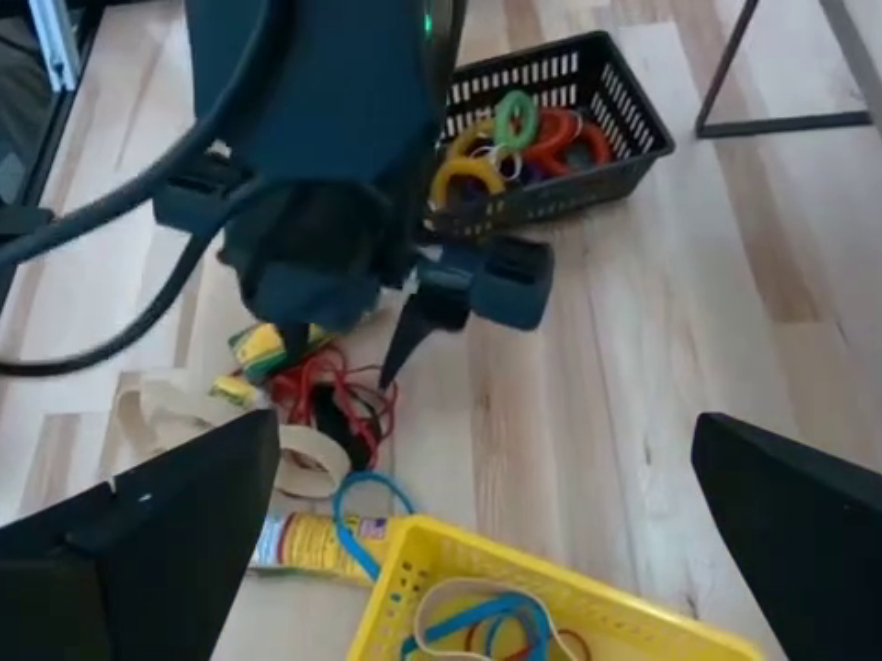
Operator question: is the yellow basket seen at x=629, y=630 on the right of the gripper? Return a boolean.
True
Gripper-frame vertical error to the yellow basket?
You need 15.9 centimetres down.
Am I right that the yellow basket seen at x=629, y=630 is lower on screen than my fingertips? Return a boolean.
True.
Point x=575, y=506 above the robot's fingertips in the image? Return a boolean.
False.
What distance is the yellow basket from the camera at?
The depth is 26.1 centimetres.
